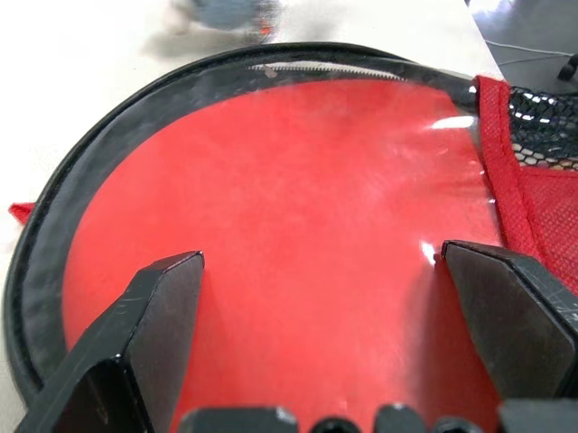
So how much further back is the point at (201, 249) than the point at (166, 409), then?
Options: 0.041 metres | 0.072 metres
0.041 metres
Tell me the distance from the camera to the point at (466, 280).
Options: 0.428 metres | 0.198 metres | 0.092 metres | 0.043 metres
0.092 metres
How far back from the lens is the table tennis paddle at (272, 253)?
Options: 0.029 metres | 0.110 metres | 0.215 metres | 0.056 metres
0.110 metres
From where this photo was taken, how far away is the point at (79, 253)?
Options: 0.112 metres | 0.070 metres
0.112 metres
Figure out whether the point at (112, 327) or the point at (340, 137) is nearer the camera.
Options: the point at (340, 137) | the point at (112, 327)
the point at (112, 327)
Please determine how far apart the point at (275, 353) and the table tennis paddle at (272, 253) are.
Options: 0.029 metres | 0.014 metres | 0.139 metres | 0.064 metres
0.029 metres
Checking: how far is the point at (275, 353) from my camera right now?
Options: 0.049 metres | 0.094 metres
0.094 metres
